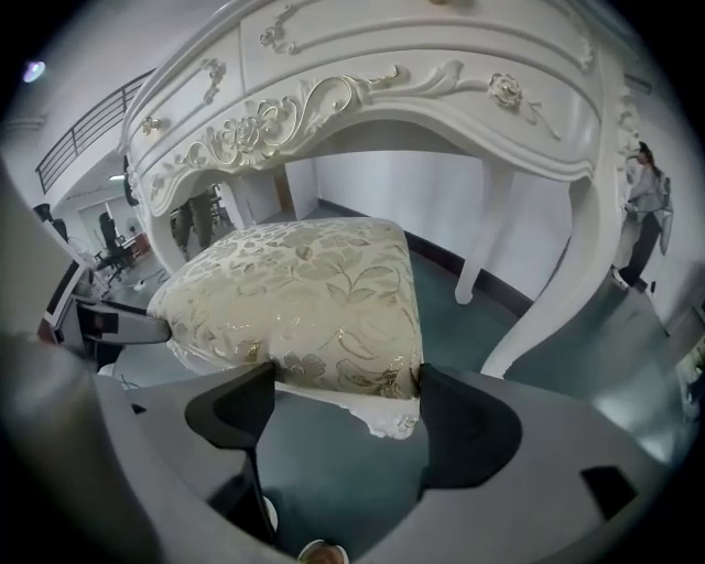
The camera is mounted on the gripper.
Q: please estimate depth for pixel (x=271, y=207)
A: 1896 millimeters
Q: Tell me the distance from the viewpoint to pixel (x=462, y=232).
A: 719 millimeters
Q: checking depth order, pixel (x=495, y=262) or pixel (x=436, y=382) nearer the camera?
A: Pixel (x=436, y=382)
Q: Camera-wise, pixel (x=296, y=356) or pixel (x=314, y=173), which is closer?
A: Pixel (x=296, y=356)
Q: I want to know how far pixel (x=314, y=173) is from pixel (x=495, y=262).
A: 1937 millimeters
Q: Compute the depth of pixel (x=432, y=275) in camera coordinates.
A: 829 millimeters
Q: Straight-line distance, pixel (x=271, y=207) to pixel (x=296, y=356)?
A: 2303 millimeters
